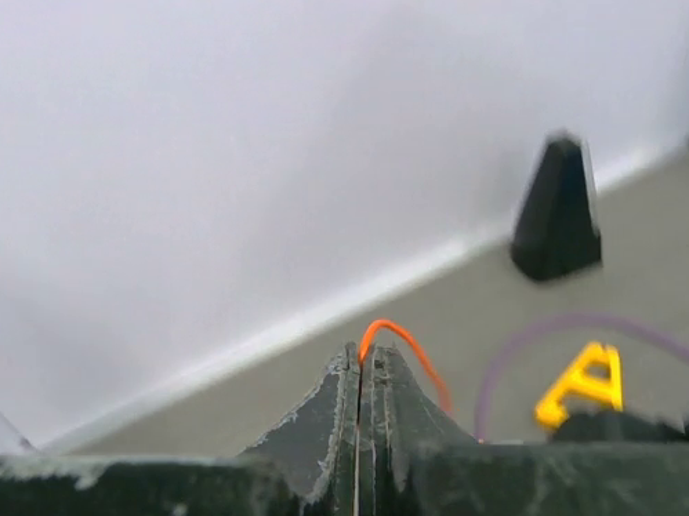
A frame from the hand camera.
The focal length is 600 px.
Query: Can you tell how far the surface at (635, 18) is from the camera in centimeters?
Result: Around 82.2 cm.
Query: Can you tell how far the surface at (413, 282) is from the camera in centimeters?
Result: Around 87.5 cm.
Query: Can you tell how far the surface at (253, 108) is from the camera in centimeters?
Result: Around 65.8 cm.
Query: Can you tell how far the surface at (421, 228) is from the camera in centimeters?
Result: Around 86.1 cm.
